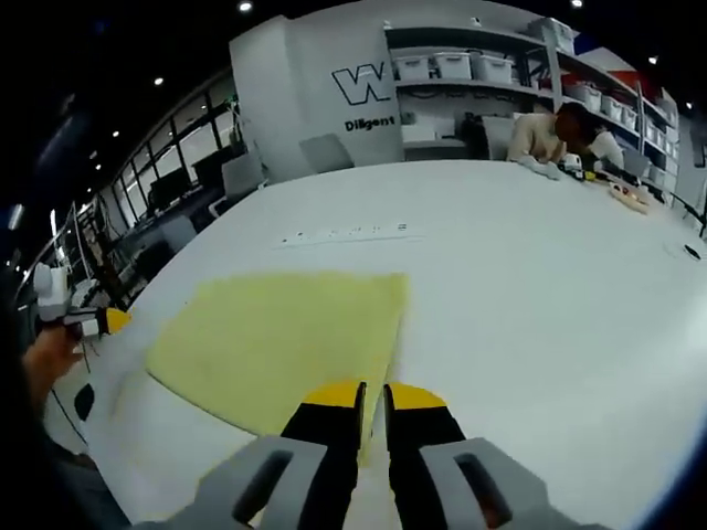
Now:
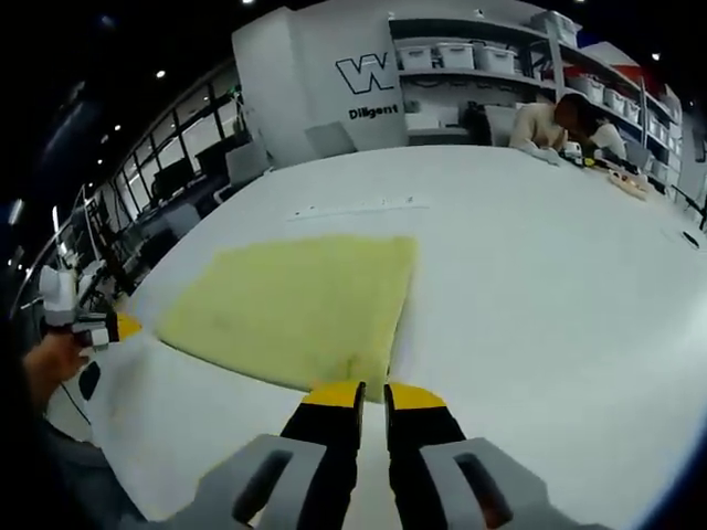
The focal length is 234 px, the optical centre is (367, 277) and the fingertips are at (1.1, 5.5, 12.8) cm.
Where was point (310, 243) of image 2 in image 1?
[297, 279]
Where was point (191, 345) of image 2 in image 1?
[177, 382]
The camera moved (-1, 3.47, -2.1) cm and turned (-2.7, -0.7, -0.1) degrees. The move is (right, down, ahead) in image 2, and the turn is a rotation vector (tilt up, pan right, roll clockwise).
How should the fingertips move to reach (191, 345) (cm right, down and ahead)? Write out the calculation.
Match in image 1: (177, 382)
Lens distortion: too large to triangulate
Depth by eye ~ 22.4 cm
Right of the camera ~ -22.2 cm
Down from the camera ~ 8.6 cm
From the fingertips = (right, down, depth) - fingertips = (-22.2, 8.6, 22.4) - (1.1, 5.5, 12.8) = (-23.3, 3.1, 9.6) cm
Between the fingers? no
